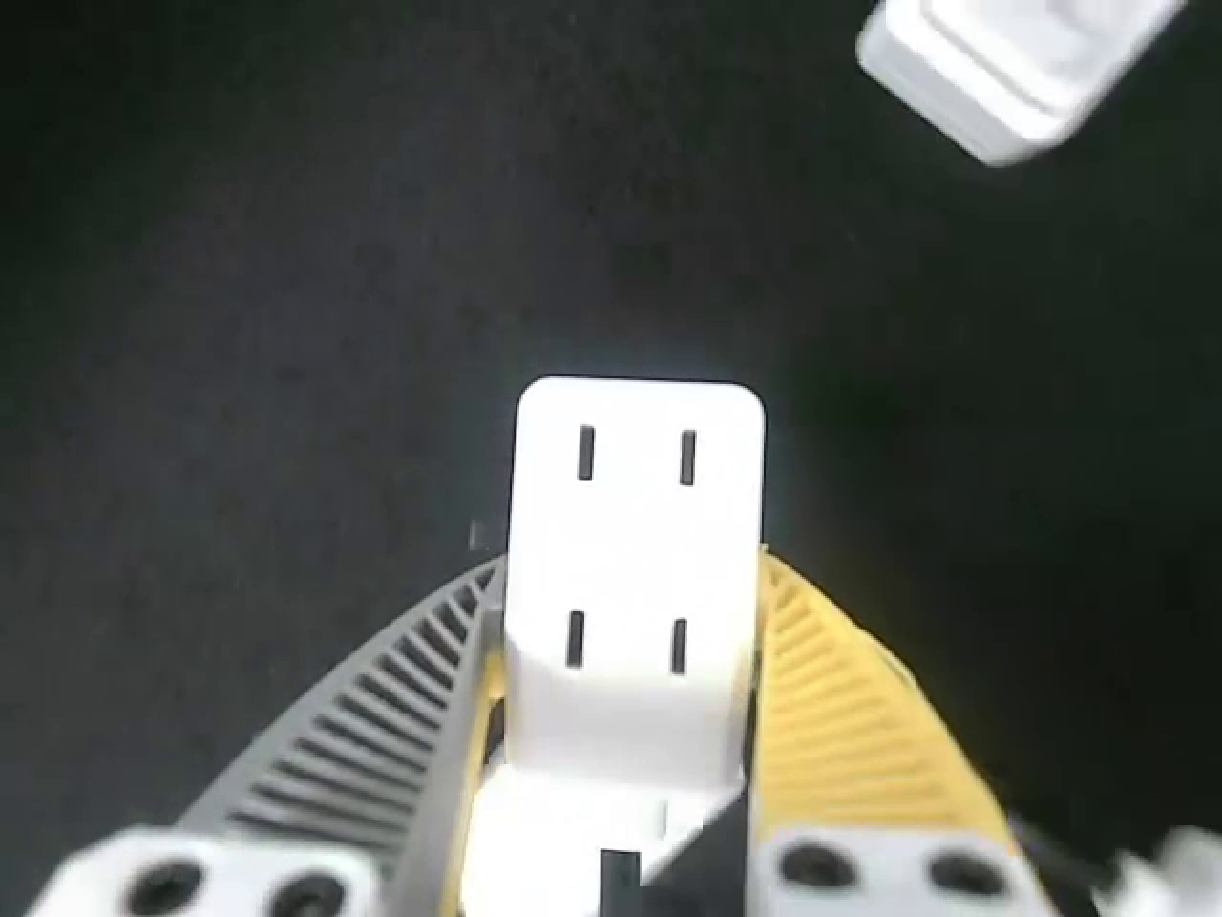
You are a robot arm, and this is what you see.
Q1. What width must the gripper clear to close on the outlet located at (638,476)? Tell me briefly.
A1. It measures about 3 cm.

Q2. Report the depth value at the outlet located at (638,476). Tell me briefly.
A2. It's roughly 11 cm from the lens.

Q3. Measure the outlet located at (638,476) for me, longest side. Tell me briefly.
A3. 5 cm or so.

